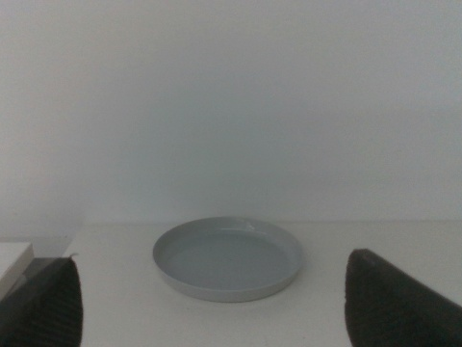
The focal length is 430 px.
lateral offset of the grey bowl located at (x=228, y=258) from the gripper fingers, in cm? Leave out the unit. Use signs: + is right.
3.4
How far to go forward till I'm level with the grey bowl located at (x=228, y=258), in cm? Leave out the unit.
37.6
